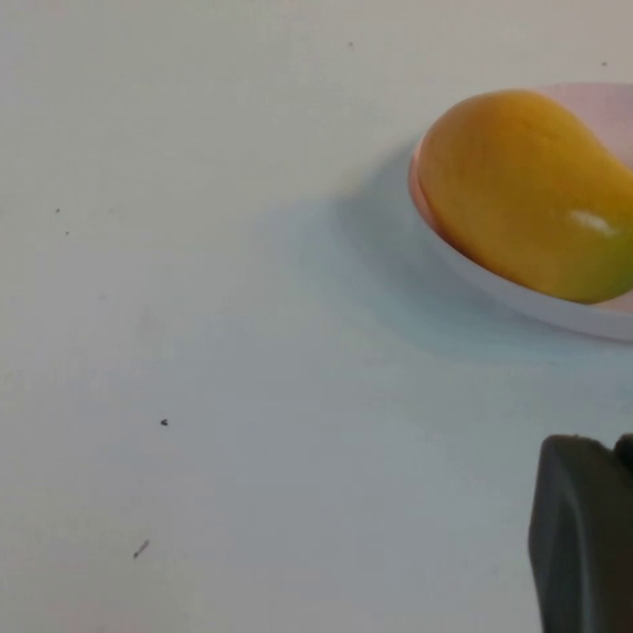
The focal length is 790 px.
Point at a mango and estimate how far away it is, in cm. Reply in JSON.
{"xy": [526, 191], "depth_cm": 28.6}
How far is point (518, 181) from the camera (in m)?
0.29
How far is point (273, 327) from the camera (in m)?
0.32
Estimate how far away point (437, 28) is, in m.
0.51
